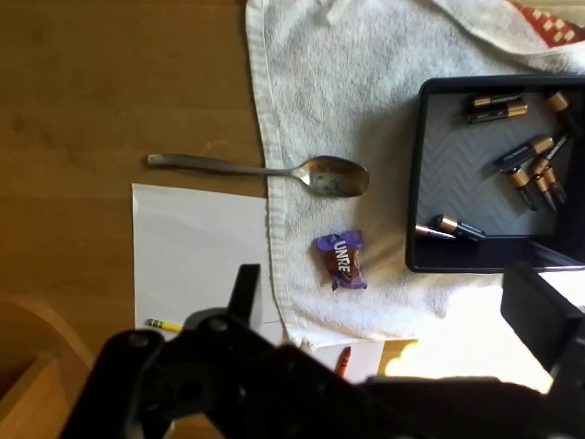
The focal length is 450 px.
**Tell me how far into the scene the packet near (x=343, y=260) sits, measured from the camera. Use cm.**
43.6

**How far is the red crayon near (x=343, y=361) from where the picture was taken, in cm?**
51.2

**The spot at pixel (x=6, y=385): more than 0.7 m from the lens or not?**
no

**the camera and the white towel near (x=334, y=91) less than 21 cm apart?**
no

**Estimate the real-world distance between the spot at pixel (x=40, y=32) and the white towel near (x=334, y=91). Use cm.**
25.9

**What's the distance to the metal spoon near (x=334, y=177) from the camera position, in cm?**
41.6

